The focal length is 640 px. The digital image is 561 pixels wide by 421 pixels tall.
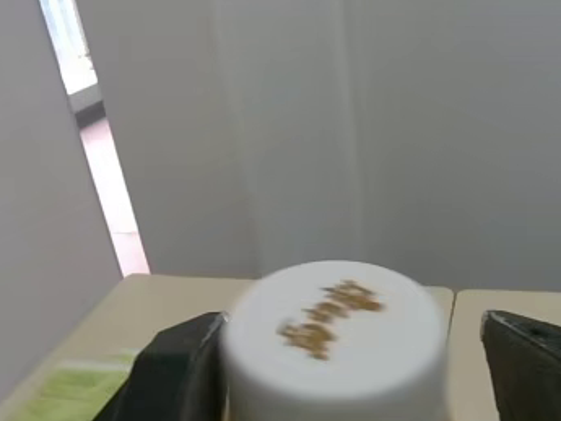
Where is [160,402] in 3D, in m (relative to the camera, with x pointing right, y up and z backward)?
(-0.013, -0.021, -0.068)

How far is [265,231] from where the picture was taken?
2.837 feet

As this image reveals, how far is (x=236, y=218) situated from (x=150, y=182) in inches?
4.99

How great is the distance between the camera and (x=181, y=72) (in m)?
0.779

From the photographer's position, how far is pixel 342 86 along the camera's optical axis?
76.8 cm

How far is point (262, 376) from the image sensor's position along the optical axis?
0.253ft

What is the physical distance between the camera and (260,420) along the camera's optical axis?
0.078m

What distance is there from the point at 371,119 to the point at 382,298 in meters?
0.704

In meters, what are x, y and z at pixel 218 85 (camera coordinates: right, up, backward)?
(-0.072, 0.145, -0.772)

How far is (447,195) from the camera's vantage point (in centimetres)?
79.0

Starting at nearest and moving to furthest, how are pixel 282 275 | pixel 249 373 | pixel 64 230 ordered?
pixel 249 373
pixel 282 275
pixel 64 230

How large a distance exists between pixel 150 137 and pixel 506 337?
0.778m

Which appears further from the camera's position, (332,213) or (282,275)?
(332,213)

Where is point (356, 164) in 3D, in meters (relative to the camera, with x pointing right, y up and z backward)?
(0.095, 0.055, -0.801)

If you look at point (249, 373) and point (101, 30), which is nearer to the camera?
point (249, 373)

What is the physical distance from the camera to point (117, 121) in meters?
0.841

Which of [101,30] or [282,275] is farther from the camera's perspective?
[101,30]

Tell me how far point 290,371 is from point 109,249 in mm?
789

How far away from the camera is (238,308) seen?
92mm

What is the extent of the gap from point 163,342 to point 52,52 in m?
0.733

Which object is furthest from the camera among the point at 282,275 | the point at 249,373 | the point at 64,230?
the point at 64,230

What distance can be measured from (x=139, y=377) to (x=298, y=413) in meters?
0.019

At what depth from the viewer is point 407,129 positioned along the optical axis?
77.4 cm
